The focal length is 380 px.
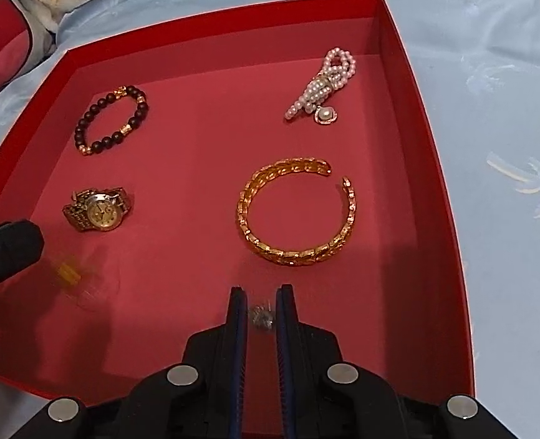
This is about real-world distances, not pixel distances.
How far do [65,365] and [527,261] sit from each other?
22.6cm

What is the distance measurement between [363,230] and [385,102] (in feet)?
0.295

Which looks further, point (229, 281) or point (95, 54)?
point (95, 54)

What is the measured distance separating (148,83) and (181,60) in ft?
0.114

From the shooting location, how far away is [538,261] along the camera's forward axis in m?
0.147

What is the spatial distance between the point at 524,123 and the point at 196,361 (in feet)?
0.711

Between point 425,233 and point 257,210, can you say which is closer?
point 425,233

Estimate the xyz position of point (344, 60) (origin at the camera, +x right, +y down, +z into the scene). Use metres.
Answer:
(0.048, -0.101, 0.230)

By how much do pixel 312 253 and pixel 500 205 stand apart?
0.322ft

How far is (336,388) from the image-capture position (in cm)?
7.5

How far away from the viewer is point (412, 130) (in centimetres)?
16.4

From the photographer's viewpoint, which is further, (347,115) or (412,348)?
(347,115)

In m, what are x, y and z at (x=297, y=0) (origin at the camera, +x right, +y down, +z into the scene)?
(0.018, -0.140, 0.220)

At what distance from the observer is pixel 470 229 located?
0.165 m

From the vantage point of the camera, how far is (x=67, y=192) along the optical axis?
0.755 feet

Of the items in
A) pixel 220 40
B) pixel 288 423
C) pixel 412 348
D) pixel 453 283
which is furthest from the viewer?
pixel 220 40

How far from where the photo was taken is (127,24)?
31.9cm

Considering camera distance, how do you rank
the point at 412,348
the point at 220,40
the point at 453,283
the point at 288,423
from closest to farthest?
the point at 288,423 < the point at 453,283 < the point at 412,348 < the point at 220,40

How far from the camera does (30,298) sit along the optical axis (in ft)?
0.618

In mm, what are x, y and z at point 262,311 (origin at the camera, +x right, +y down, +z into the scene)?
(-3, 39, 161)

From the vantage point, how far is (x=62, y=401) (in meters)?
0.066

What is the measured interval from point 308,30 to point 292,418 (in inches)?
9.22

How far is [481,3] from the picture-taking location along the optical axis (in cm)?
22.3
